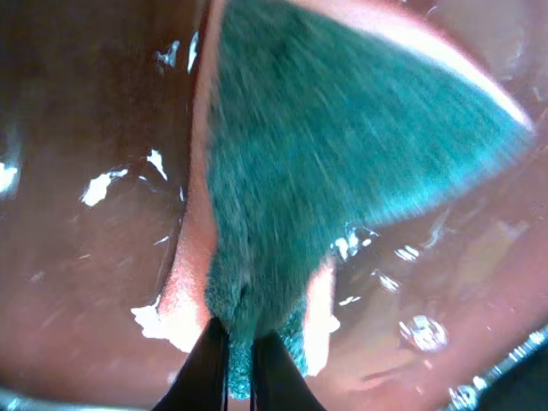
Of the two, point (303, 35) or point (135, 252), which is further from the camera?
point (135, 252)

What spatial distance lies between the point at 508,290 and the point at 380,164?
0.222 feet

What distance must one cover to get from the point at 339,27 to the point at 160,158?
0.047 m

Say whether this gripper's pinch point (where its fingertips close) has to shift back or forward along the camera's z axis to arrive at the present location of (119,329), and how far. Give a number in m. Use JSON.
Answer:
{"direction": "forward", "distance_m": 0.018}

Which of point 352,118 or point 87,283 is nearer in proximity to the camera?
point 352,118

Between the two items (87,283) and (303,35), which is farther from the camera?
(87,283)

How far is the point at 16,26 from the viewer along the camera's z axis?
0.066 metres

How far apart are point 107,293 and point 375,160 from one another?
82mm

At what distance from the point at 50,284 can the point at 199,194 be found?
0.178 feet

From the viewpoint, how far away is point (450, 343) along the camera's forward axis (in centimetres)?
13.3

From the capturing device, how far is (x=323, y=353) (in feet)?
0.420

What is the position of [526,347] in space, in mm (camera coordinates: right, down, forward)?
(87, 49, 136)

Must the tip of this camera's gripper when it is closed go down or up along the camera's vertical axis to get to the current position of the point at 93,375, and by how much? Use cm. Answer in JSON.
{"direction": "down", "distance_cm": 2.6}

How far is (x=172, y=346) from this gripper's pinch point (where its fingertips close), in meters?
0.035

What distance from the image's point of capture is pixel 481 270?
4.52 inches

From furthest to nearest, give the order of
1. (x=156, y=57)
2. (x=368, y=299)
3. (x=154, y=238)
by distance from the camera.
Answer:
(x=368, y=299)
(x=154, y=238)
(x=156, y=57)

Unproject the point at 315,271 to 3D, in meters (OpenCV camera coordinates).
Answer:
(0.011, 0.018, 0.101)

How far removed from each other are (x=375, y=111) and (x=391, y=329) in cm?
7.7

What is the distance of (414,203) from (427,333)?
55mm

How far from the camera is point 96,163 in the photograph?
83mm

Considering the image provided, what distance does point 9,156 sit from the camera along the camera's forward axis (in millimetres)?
79

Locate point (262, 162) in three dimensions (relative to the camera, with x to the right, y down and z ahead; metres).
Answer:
(-0.003, -0.009, 0.083)

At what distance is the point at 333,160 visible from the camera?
85 mm

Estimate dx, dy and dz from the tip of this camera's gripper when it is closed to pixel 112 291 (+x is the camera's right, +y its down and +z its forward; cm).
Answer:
(-3.7, -0.9, 1.0)

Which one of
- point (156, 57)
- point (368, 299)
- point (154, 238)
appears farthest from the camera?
point (368, 299)

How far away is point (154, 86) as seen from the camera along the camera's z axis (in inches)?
2.98

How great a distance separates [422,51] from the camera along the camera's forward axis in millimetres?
79
